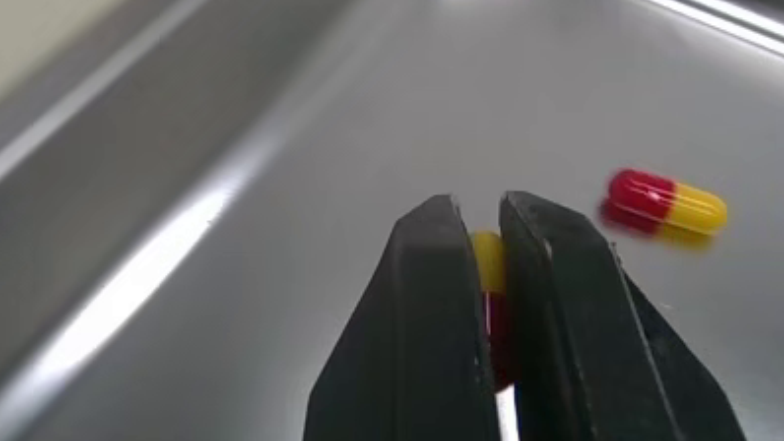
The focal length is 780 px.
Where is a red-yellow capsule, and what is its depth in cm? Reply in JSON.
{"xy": [662, 201], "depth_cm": 13.2}
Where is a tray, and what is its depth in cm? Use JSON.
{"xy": [50, 361], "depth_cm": 10.8}
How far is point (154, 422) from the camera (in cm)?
10.7
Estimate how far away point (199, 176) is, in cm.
12.5
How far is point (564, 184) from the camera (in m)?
0.138
